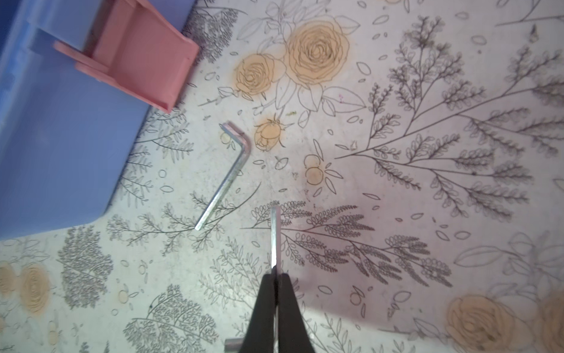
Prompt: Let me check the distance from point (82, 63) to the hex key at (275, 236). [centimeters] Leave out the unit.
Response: 13.0

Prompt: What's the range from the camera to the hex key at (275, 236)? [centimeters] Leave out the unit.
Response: 12.3

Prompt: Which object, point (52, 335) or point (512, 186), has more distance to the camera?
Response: point (52, 335)

